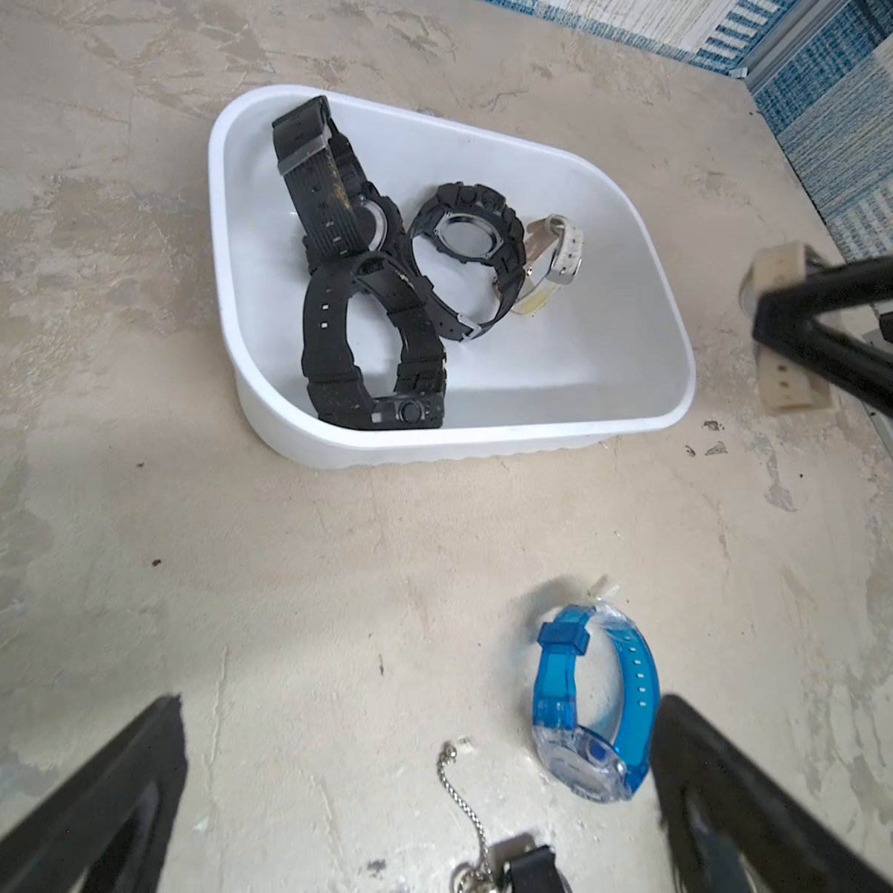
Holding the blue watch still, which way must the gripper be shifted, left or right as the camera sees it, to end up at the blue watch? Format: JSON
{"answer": "right"}

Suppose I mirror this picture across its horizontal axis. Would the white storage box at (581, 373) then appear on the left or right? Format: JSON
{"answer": "right"}

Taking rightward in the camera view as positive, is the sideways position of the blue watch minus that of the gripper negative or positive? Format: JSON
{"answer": "positive"}

